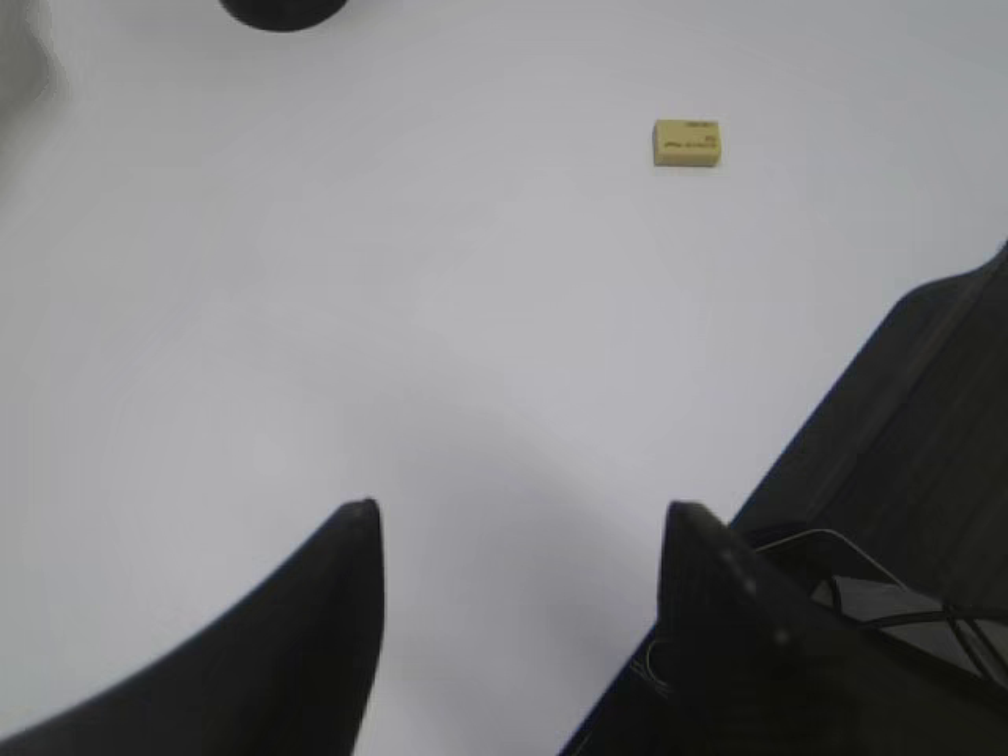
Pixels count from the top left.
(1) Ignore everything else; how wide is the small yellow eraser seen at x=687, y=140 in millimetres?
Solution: 33 mm.
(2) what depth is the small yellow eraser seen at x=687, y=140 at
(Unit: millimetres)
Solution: 384 mm.
